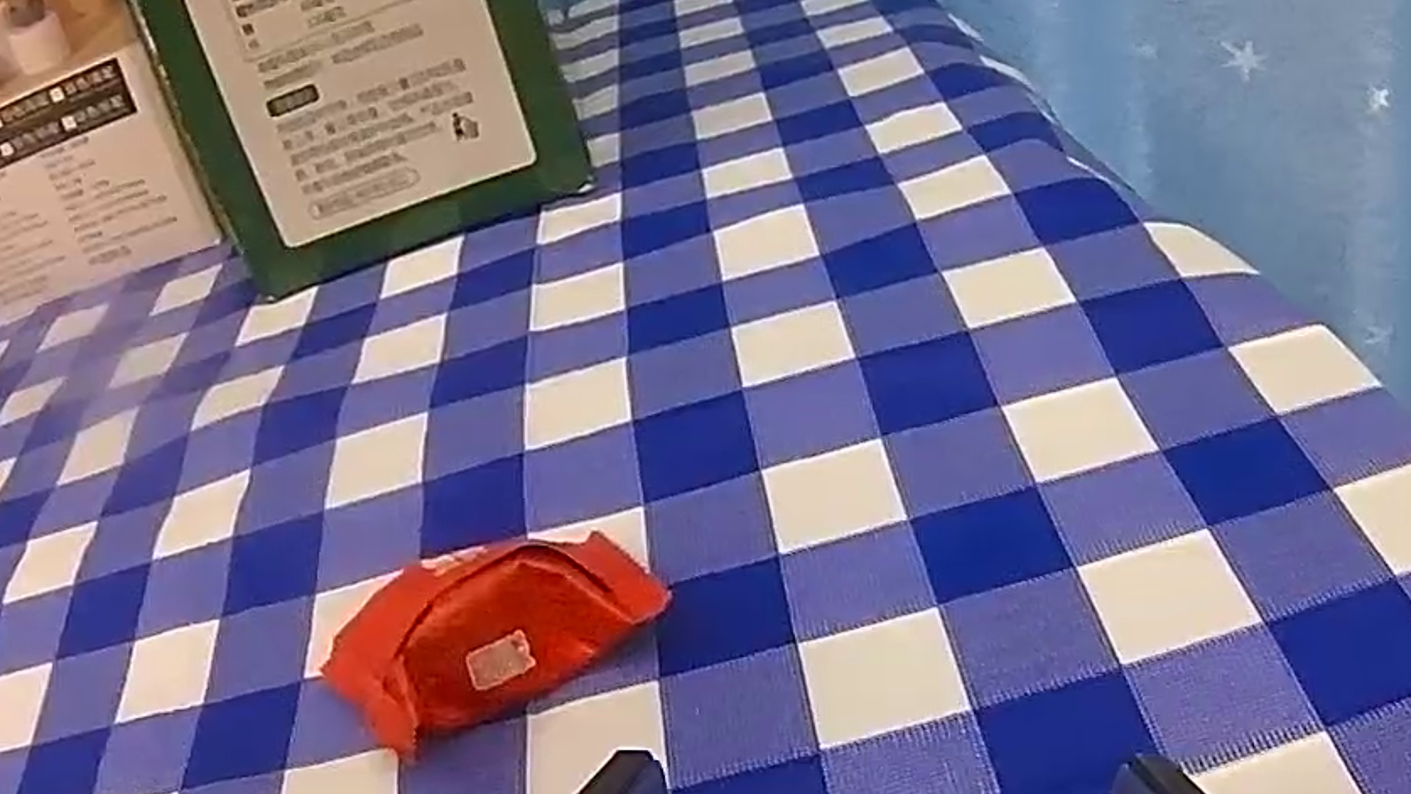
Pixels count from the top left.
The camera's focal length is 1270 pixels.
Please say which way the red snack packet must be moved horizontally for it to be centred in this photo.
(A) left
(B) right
(B) right
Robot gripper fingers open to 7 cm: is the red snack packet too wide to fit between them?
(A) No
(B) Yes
(A) No
